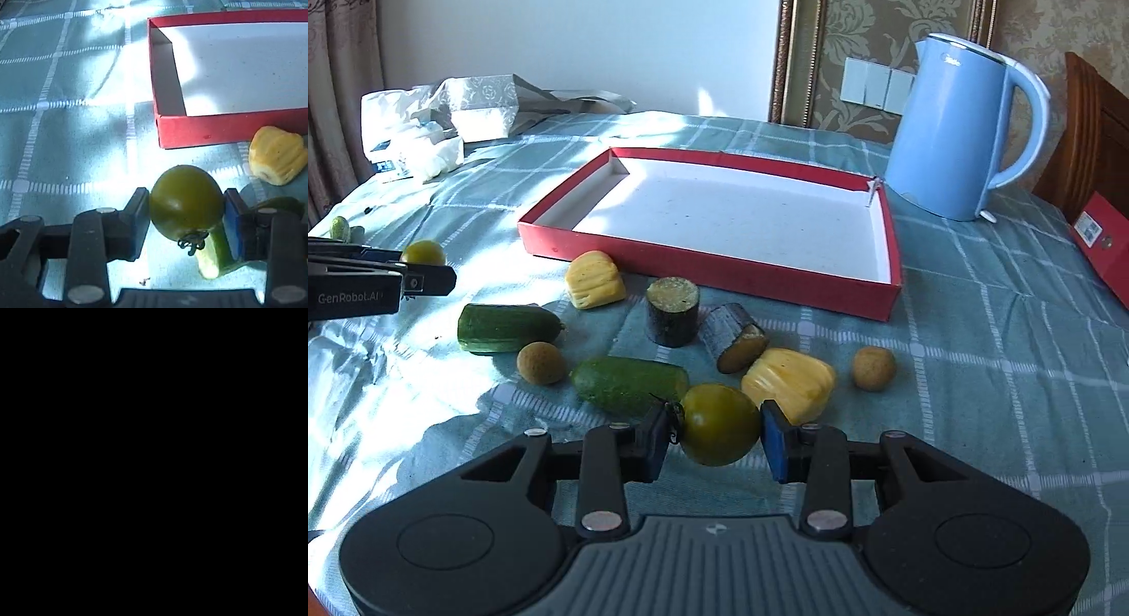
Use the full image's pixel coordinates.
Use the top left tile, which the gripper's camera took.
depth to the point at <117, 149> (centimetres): 28.4
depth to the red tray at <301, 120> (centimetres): 26.1
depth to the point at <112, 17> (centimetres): 46.3
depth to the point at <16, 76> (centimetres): 37.2
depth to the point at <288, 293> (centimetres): 6.2
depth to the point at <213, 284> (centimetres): 20.0
